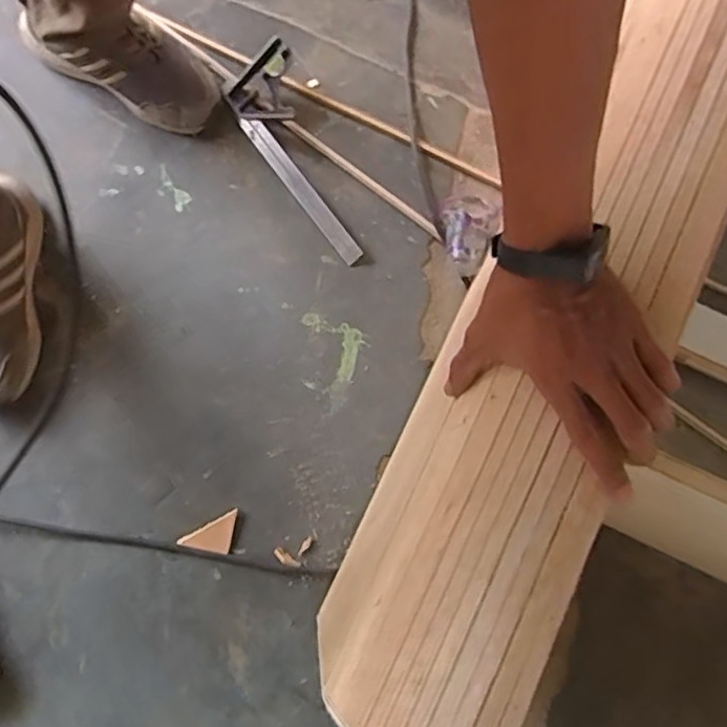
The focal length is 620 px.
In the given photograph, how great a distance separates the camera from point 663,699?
74.8 centimetres

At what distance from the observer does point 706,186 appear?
45.0 cm

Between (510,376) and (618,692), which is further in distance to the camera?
(618,692)

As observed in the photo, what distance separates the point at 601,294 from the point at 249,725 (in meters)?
0.62

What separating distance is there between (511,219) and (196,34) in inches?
26.20

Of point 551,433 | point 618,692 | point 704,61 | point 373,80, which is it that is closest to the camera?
point 551,433

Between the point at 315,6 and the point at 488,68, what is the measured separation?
66.2 centimetres

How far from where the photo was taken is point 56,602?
0.70m

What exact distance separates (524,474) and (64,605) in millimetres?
582

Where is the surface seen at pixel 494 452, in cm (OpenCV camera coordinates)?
(8.9, 6.1, 42.9)

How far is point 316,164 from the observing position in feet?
2.73

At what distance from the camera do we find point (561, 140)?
32.8 centimetres

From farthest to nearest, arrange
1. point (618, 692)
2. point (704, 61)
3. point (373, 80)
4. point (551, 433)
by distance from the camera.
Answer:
point (373, 80) → point (618, 692) → point (704, 61) → point (551, 433)

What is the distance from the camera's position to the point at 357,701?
40.6 centimetres

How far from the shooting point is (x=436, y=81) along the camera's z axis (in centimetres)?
87.9

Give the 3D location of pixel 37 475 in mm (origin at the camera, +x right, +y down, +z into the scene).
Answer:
(-396, 136, 724)

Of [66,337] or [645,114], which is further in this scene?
[66,337]

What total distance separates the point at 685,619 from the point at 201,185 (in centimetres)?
82.5

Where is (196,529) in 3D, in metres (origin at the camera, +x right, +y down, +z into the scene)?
(-0.201, 0.199, 0.727)

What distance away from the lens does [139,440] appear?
750 millimetres

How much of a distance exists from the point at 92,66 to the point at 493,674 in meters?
0.81

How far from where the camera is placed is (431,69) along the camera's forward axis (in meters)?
0.88

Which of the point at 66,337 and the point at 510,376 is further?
the point at 66,337
